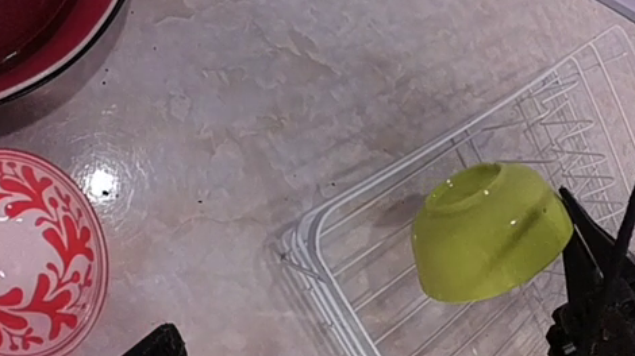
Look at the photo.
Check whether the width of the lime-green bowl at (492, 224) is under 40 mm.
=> no
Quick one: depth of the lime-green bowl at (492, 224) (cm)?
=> 26.0 cm
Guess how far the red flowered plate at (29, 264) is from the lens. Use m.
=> 0.216 m
